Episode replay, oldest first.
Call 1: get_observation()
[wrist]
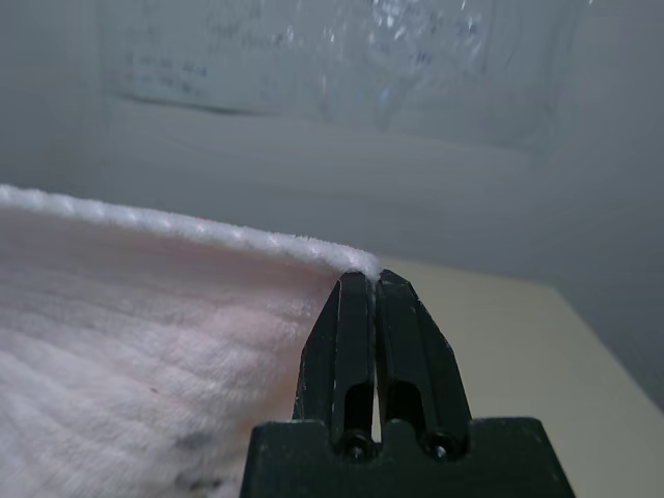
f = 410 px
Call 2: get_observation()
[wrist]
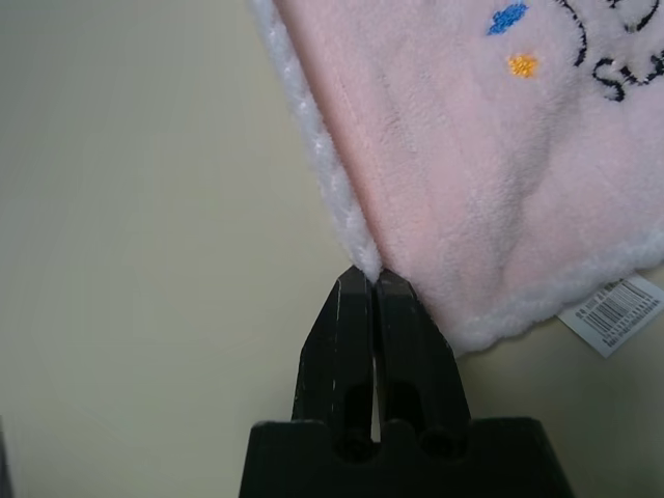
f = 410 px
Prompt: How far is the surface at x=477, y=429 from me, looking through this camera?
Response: 0.06 metres

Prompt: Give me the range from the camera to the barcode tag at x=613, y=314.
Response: 0.11 metres

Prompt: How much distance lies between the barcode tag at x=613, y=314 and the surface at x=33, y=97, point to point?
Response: 0.20 metres

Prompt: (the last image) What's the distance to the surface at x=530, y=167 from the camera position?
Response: 0.11 metres

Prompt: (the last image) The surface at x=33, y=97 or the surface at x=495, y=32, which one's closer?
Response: the surface at x=495, y=32

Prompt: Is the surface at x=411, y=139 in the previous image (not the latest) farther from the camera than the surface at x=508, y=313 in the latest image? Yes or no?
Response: yes

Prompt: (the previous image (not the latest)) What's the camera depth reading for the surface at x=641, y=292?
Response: 1.17 metres

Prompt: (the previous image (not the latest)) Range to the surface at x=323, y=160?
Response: 1.23 metres

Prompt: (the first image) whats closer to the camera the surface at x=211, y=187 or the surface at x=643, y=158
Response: the surface at x=643, y=158

